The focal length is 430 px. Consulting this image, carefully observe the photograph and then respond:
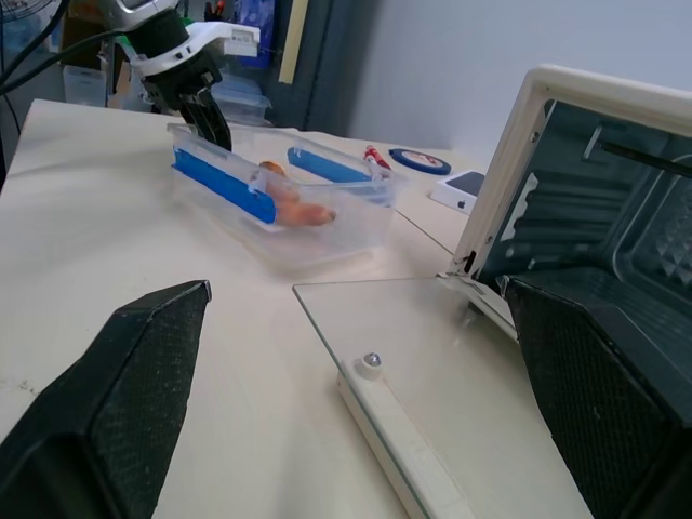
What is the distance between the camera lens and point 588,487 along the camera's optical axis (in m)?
0.068

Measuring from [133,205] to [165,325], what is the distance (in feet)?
1.152

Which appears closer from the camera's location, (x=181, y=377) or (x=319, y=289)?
(x=181, y=377)

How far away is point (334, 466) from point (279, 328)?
0.103 m

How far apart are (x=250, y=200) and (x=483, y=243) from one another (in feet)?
0.587

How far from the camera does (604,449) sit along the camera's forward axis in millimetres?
65

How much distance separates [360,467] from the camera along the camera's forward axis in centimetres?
19.8

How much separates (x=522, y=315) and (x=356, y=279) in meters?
0.265

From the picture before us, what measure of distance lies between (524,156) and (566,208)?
0.259 feet

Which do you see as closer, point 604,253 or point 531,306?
point 531,306

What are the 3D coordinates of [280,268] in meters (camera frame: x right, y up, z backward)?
(-0.047, -0.008, -0.345)

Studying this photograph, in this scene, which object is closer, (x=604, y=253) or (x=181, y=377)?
(x=181, y=377)

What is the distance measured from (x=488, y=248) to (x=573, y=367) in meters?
0.261

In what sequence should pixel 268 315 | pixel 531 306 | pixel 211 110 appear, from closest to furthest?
pixel 531 306 → pixel 268 315 → pixel 211 110

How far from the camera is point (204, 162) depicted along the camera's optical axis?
34.6 centimetres

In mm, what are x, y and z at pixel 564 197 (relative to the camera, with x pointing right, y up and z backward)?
(177, 48, -333)

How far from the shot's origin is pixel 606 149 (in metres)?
0.320

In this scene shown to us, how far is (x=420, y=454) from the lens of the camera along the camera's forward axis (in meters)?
0.194

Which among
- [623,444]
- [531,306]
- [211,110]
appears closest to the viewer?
[623,444]

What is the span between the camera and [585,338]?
7.1 centimetres

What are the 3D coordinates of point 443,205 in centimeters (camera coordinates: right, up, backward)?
(14.8, 7.4, -60.4)

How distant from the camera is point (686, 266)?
0.364 m

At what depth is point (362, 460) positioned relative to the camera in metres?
0.203
